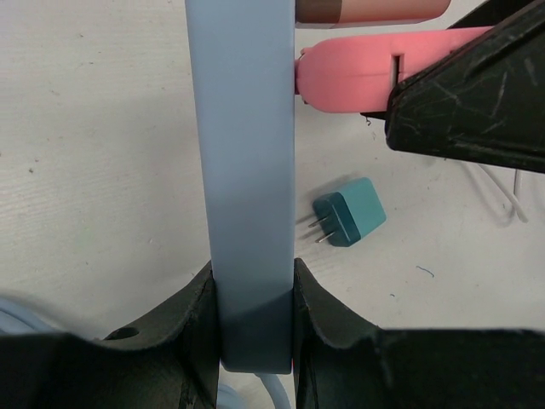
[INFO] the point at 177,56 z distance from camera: 23.1 cm
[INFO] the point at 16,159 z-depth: 19.0 cm
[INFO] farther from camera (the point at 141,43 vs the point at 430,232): The point at 430,232
